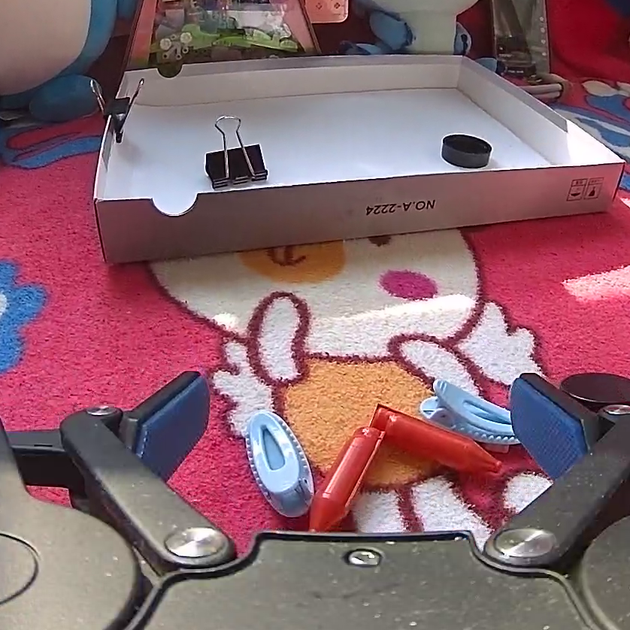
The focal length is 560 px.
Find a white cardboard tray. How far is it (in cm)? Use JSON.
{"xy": [368, 220], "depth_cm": 27.9}
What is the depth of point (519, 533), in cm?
6.1
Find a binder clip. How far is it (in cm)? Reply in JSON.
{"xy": [236, 162], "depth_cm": 32.2}
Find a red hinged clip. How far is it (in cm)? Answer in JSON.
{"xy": [348, 473], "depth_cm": 16.0}
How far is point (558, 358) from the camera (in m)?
0.225
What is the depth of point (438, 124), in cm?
42.6
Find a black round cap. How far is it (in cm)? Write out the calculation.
Pixel: (466, 149)
Opposite edges: (440, 147), (490, 155)
Span in the image = √((490 − 440)² + (155 − 147)²) = 51 px
Physical span ≈ 3.4 cm
Distance = focal length × physical span / span in the image = 560 × 3.4 / 51 = 37.3 cm
